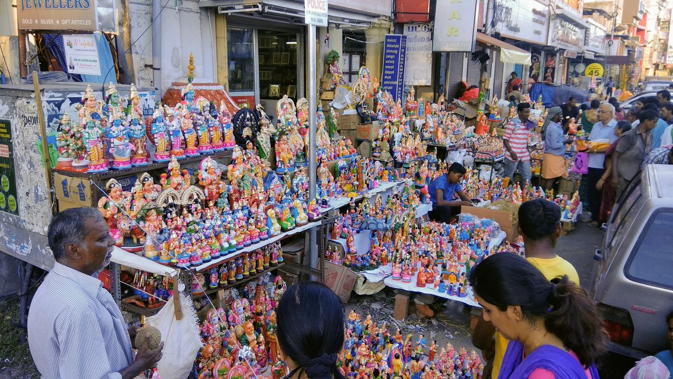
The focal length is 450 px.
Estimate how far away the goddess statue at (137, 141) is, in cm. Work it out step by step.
Opposite edges: (135, 117), (140, 165)
True size ≈ 35.7 cm
Size in pixels = √((140 − 135)² + (165 − 117)²) = 48 px
Distance = focal length × true size ÷ size in pixels = 450 × 35.7 ÷ 48 = 334.7 cm
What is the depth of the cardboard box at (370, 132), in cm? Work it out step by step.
Opposite edges: (356, 130), (379, 130)
True size ≈ 32.1 cm
Size in pixels = 379 − 356 = 23 px
Distance = focal length × true size ÷ size in pixels = 450 × 32.1 ÷ 23 = 628.0 cm
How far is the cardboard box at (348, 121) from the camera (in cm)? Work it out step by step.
Opposite edges: (337, 121), (360, 121)
True size ≈ 32.0 cm
Size in pixels = 360 − 337 = 23 px
Distance = focal length × true size ÷ size in pixels = 450 × 32.0 ÷ 23 = 626.1 cm
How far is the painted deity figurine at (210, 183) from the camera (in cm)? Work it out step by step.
Opposite edges: (212, 158), (208, 203)
True size ≈ 35.2 cm
Size in pixels = √((212 − 208)² + (203 − 158)²) = 45 px
Distance = focal length × true size ÷ size in pixels = 450 × 35.2 ÷ 45 = 352.0 cm
